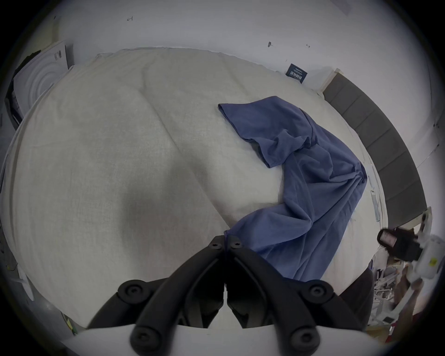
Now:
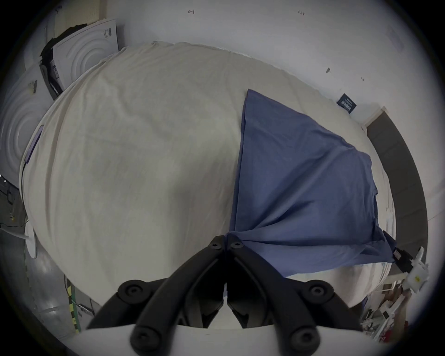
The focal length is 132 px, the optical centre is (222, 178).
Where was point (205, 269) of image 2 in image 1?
on the gripper
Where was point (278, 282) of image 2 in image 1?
on the gripper
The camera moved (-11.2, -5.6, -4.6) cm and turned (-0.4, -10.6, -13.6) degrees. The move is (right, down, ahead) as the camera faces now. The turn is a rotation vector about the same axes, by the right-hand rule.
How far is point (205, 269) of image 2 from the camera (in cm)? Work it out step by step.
Same point in image 1: it moves with the camera, so can't triangulate
Depth ~ 6.4 cm
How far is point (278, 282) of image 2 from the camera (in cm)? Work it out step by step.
Same point in image 1: it moves with the camera, so can't triangulate
Depth ~ 4.7 cm
